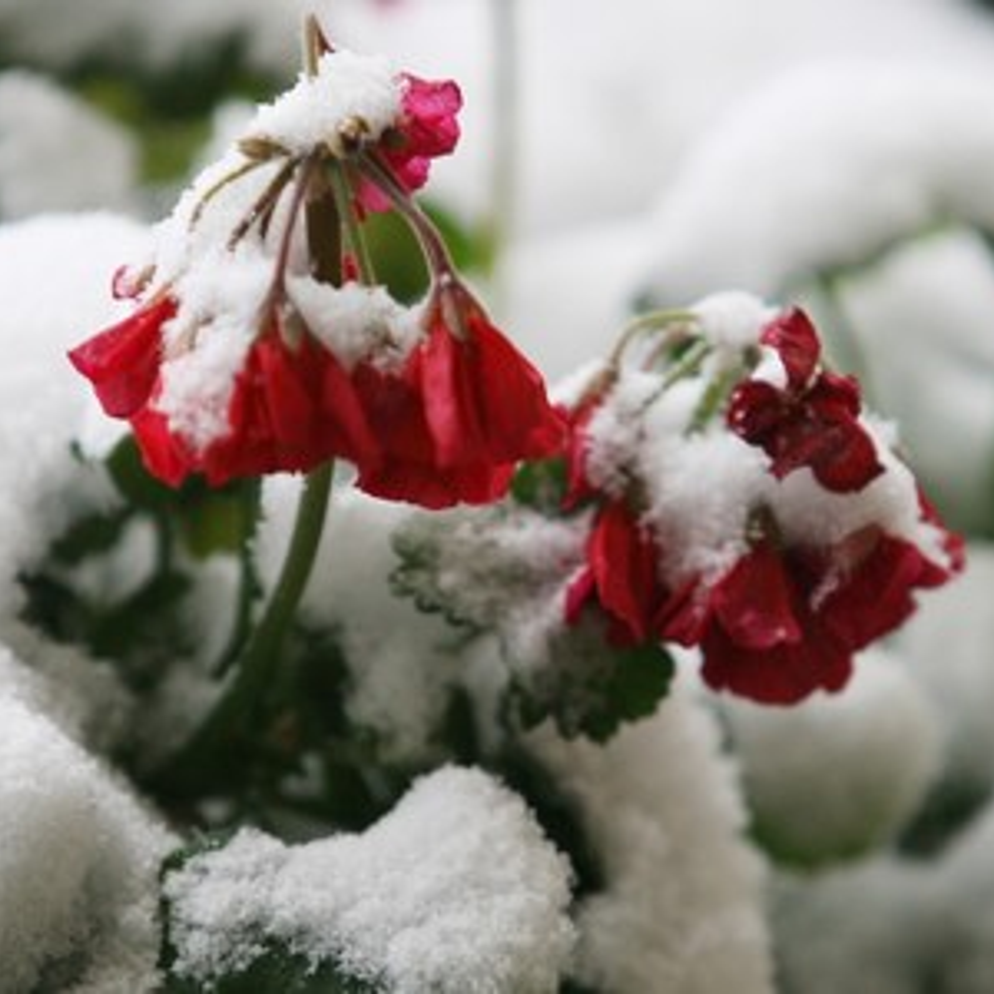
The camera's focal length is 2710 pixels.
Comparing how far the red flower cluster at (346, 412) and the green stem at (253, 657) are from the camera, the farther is the green stem.
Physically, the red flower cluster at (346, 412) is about 7 centimeters in length.
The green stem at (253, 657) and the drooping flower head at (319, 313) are 10 centimeters apart.
